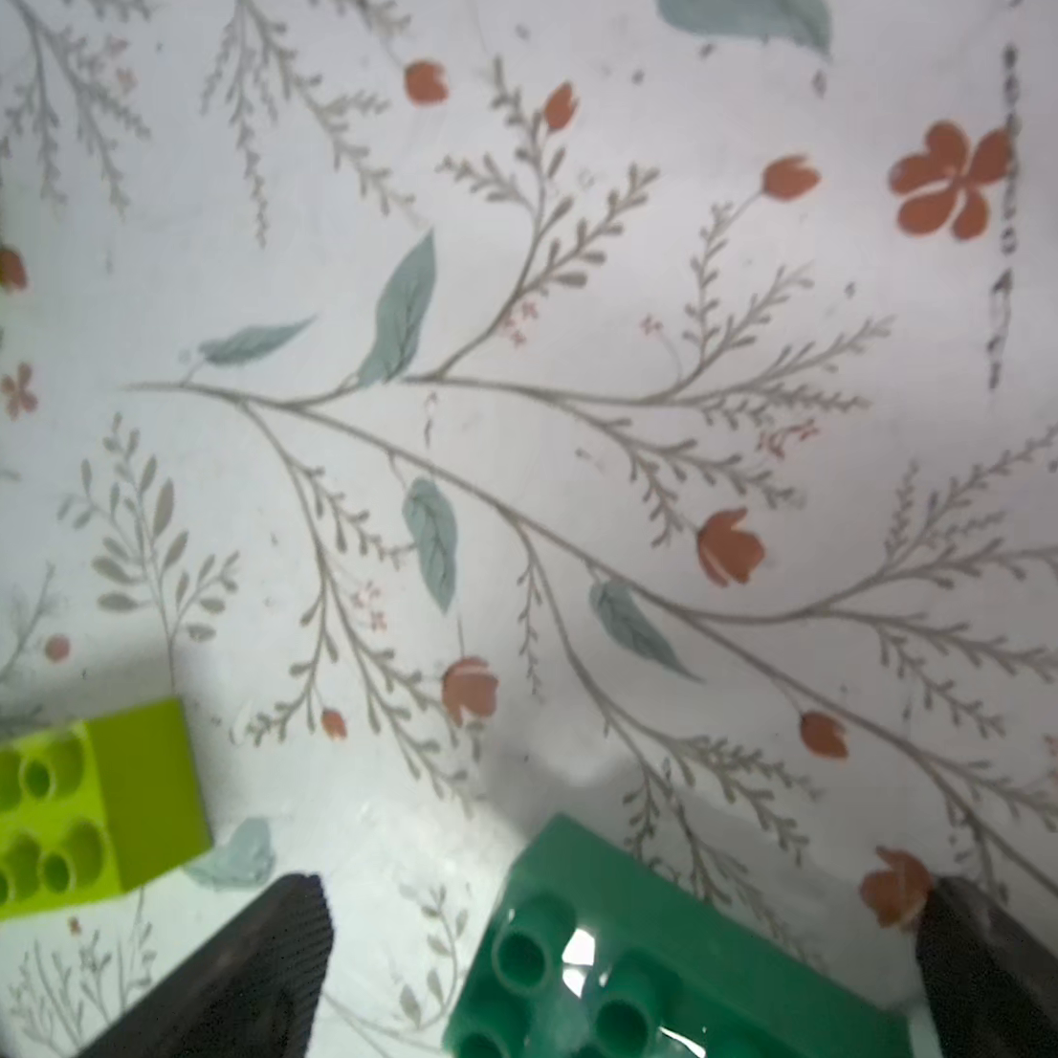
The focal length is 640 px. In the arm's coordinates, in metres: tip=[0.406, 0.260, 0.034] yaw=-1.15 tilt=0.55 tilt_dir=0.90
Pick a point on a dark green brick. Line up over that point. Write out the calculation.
Dark green brick: at (669, 1013)
Where the gripper would land: (628, 918)
Error right in the image: about 0.007 m
Error up in the image: about -0.010 m
Image right, in the arm's axes = (cos(yaw), sin(yaw)) = (cos(-1.15), sin(-1.15)) = (0.408, -0.913)
Image up, in the arm's axes = (-sin(yaw), cos(yaw)) = (0.913, 0.408)
Move = error right * image right + error up * image up = 0.007 * (0.408, -0.913) + (-0.010) * (0.913, 0.408) = (-0.006, -0.010) m
Target = tip + move = (0.406, 0.260) + (-0.006, -0.010) = (0.400, 0.250) m
Length of the move = sqrt((-0.006)^2 + (-0.010)^2) = 0.012 m
Lined up before moving (within 0.02 m)? 0.012 < 0.02, so yes
